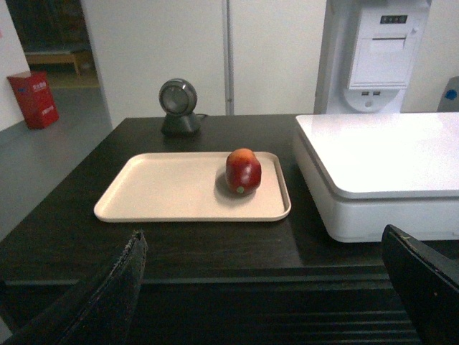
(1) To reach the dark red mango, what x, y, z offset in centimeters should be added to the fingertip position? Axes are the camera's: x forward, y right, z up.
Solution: [35.7, 0.0, 3.3]
